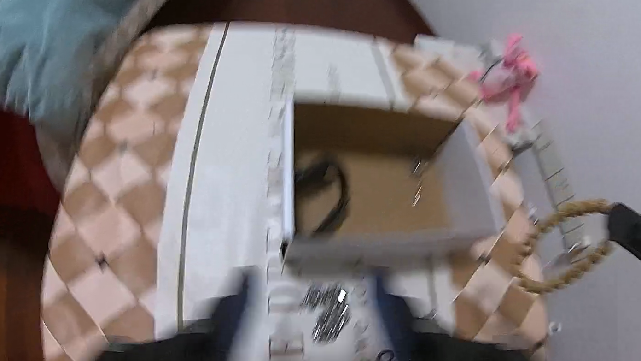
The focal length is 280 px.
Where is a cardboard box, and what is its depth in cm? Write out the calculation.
Position in the image: (375, 144)
Edge pixels: (393, 265), (394, 111)
Apparent size = √((394 - 393)² + (265 - 111)²) = 154 px
True size ≈ 14.2 cm
Distance from the camera = focal length × true size / apparent size = 280 × 14.2 / 154 = 25.8 cm
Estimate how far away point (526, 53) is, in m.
0.614
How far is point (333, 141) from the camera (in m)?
0.275
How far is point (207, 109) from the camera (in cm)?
28.8
